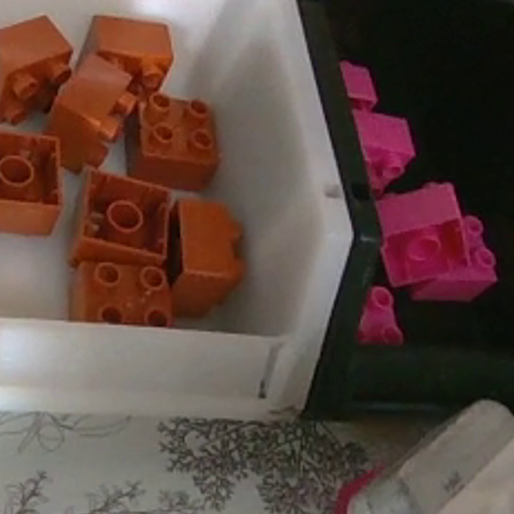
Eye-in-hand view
Measuring horizontal pixel position from the image's left edge, is the pink brick at (426, 241) farther from that edge than the orange-brown brick at (172, 147)? Answer: yes
Measuring horizontal pixel position from the image's left edge, is the pink brick at (426, 241) nearer to that edge than the orange-brown brick at (172, 147)? Answer: no
Were the photo printed and hung upside down on a wall, which of the orange-brown brick at (172, 147) or the pink brick at (426, 241) would be seen nearer the floor? Answer: the orange-brown brick
